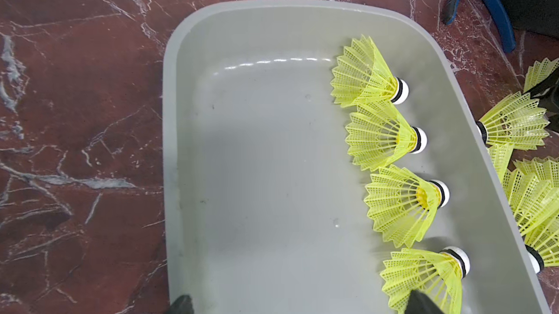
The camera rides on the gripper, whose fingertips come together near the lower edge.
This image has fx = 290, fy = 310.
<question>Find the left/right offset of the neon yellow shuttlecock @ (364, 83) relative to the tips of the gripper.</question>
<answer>0.060 m to the right</answer>
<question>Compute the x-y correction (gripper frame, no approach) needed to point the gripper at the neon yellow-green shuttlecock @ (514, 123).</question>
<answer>0.229 m to the right and 0.037 m down</answer>
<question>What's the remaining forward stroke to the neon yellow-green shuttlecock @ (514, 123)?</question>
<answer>0.224 m</answer>
